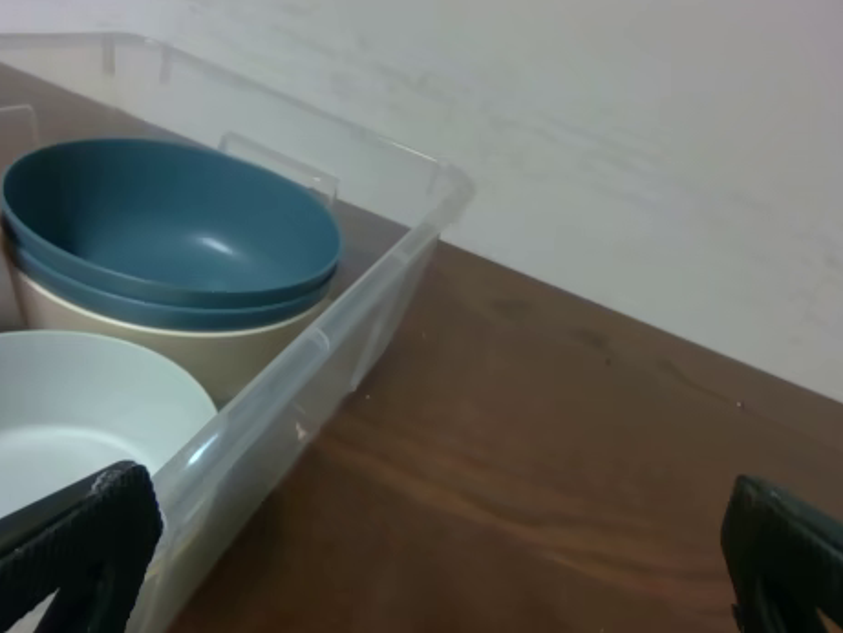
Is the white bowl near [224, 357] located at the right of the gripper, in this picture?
No.

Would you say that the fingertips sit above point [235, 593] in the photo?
Yes.

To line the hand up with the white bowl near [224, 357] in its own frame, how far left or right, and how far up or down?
10.0 cm to the left / 7.0 cm down.

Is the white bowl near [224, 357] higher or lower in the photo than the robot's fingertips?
Higher.

